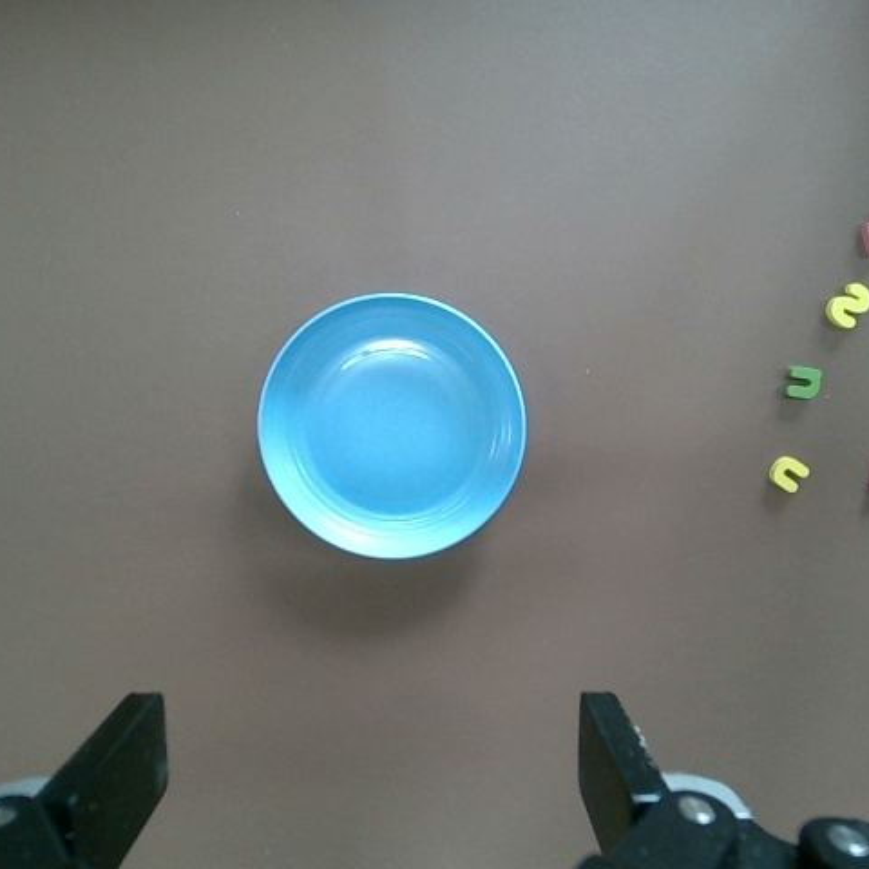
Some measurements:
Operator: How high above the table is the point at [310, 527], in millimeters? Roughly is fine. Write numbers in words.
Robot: twenty-four millimetres
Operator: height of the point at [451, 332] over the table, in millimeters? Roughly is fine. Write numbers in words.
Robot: seventeen millimetres
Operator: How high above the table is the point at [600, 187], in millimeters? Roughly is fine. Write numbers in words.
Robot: zero millimetres
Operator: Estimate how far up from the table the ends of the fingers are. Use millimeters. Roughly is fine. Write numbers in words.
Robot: three hundred eighty-five millimetres
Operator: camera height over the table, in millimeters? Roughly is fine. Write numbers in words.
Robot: five hundred thirty-eight millimetres
